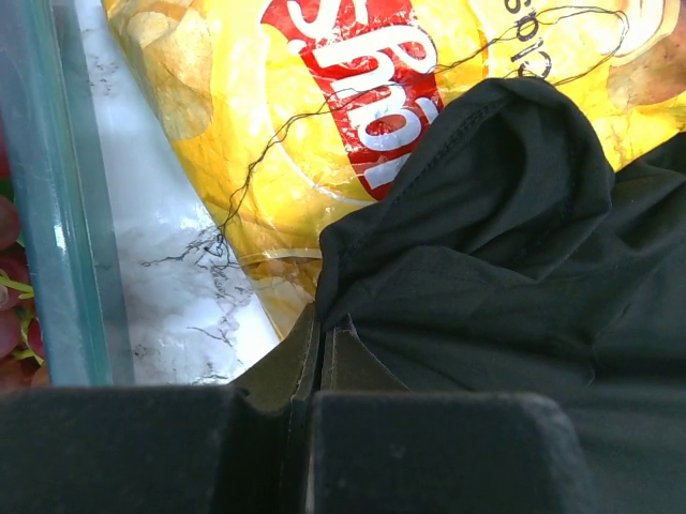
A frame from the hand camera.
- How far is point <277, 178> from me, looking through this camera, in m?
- 0.148 metres
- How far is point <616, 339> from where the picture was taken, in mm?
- 186 millimetres
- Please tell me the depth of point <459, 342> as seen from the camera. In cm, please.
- 16.8 centimetres
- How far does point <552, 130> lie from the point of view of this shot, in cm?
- 15.1 centimetres
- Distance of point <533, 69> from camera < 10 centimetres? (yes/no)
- no
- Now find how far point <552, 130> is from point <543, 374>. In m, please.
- 0.099 metres
